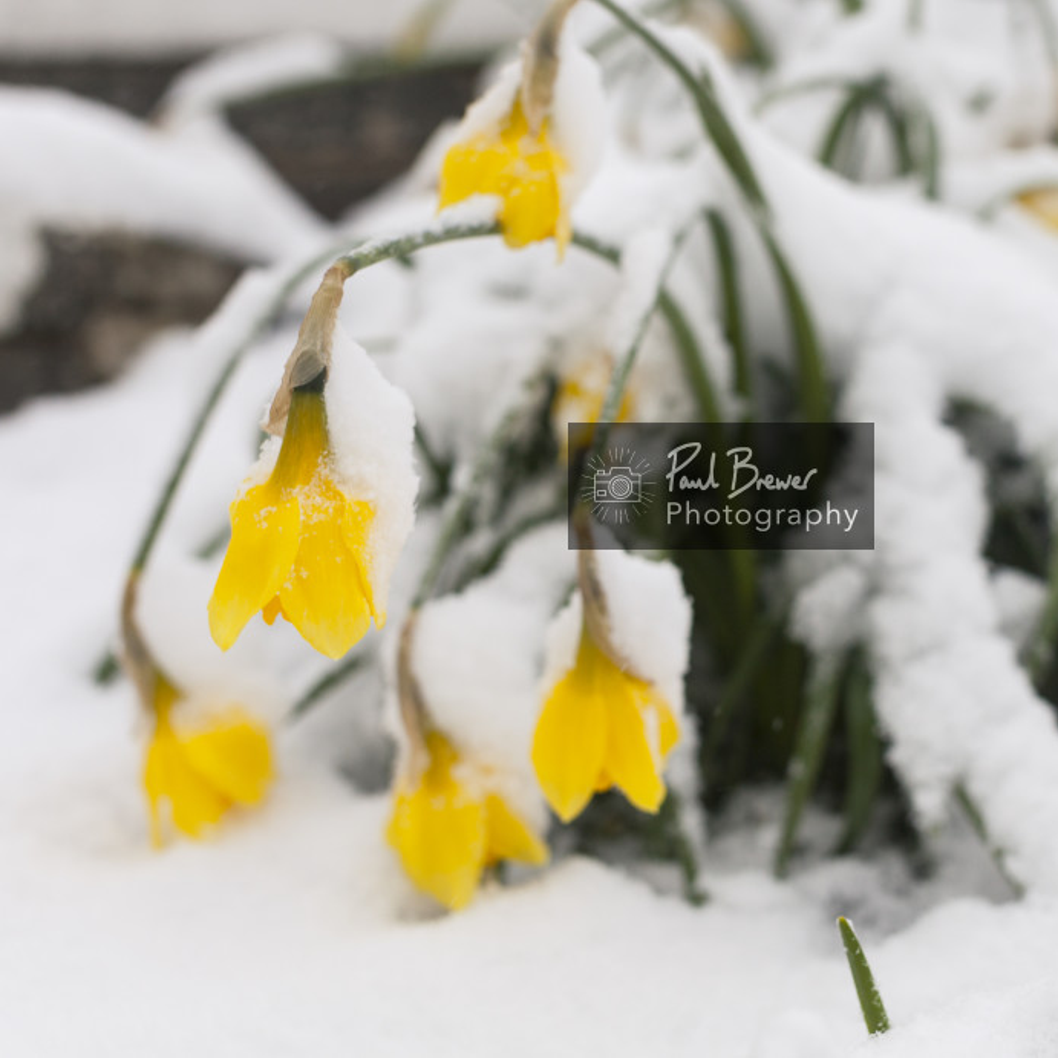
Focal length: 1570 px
How far into the scene is the green stem seen at <196, 432>, counting from the camera? I need it in centimetres. No need to be exact.
48
